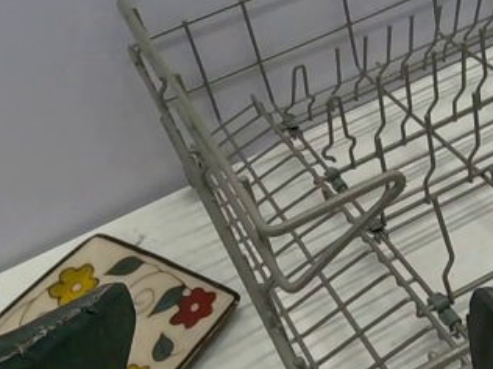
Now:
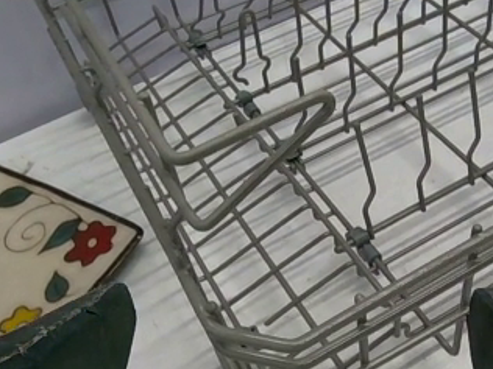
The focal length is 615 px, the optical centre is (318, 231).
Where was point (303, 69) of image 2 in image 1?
[386, 146]
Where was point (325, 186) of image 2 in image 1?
[408, 254]
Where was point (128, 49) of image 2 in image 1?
[229, 133]
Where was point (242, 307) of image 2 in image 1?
[330, 368]
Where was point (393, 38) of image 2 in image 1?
[470, 114]
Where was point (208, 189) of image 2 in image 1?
[299, 258]
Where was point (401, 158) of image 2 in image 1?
[482, 227]
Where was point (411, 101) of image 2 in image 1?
[488, 173]
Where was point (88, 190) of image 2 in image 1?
[192, 259]
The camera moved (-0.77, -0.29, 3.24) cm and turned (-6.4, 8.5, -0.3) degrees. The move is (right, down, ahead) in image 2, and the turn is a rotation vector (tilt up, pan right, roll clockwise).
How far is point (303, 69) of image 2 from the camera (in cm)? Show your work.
In image 1: (386, 146)
Lens distortion: small
Without the rotation = (386, 146) rotated by (6.4, -8.5, 0.3) degrees = (296, 75)
Disparity in x = 296 - 303 = -7 px, too small to triangulate
Estimated depth ≈ 59.3 cm
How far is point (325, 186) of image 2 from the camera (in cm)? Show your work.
In image 1: (408, 254)
Lens distortion: small
Without the rotation = (408, 254) rotated by (6.4, -8.5, 0.3) degrees = (316, 185)
Disparity in x = 316 - 325 = -9 px, too small to triangulate
Estimated depth ≈ 50.0 cm
